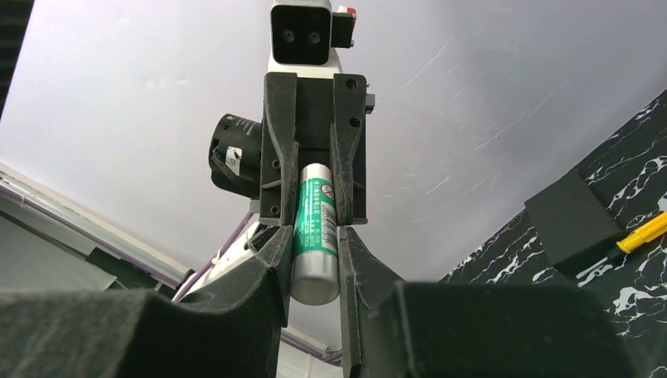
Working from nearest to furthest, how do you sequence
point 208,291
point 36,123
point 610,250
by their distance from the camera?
point 208,291 < point 610,250 < point 36,123

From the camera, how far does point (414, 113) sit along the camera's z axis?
64.1 centimetres

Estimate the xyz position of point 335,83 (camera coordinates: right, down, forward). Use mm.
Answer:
(1, -71, 224)

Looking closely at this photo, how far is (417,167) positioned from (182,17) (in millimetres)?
513

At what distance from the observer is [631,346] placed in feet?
1.29

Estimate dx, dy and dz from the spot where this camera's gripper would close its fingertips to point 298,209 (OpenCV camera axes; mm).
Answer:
(-9, -10, 12)

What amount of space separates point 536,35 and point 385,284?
2.148 feet

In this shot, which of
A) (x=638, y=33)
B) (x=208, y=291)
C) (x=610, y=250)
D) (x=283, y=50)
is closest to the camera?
(x=208, y=291)

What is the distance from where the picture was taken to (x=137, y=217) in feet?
2.57

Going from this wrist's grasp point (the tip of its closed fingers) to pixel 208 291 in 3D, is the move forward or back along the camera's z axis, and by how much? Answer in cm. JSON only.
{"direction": "back", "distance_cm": 7.2}

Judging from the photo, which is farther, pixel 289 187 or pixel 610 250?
pixel 610 250

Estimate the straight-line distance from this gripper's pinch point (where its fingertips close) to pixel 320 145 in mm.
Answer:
95

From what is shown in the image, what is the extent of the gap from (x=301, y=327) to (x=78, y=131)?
689 mm

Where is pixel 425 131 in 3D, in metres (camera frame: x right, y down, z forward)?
(0.176, -0.116, 0.655)

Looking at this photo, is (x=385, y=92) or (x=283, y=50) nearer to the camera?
(x=283, y=50)

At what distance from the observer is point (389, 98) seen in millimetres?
631

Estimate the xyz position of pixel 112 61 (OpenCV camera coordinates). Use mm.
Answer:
(-415, -246, 632)

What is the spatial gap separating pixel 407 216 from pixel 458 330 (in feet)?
2.38

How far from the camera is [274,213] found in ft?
0.71

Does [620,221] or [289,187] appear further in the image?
[620,221]

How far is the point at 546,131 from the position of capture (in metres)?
0.64

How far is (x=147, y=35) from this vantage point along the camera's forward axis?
0.61m

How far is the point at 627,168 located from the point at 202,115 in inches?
29.05

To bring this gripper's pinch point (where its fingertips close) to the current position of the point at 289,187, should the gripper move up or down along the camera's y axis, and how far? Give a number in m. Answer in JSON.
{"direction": "up", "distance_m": 0.020}

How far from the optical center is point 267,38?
23.57 inches

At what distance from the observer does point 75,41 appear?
0.62 metres

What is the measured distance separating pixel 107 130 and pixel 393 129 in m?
0.58
